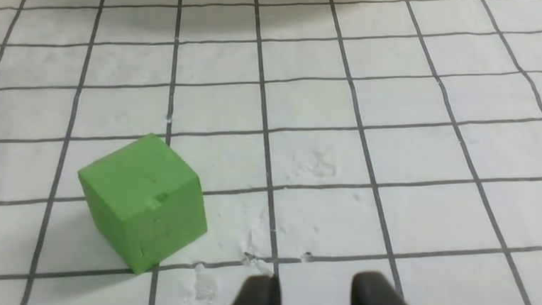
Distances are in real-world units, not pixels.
The segment joining pixel (313,156) and pixel (460,132) has a length of 7 cm.
Measured from the camera, the closer of pixel (24,263) and pixel (120,79) is pixel (24,263).
Of pixel (343,270) and pixel (460,132), the one farther from the camera is pixel (460,132).
The picture puts pixel (313,156) at a depth of 30 cm.
Measured in 3D, the distance from pixel (364,115) to pixel (120,79) is 13 cm.
Pixel (364,115) and pixel (143,282) differ in depth, and the closer of them is pixel (143,282).
The real-world distance between pixel (343,270) and pixel (143,282) is approximately 8 cm.
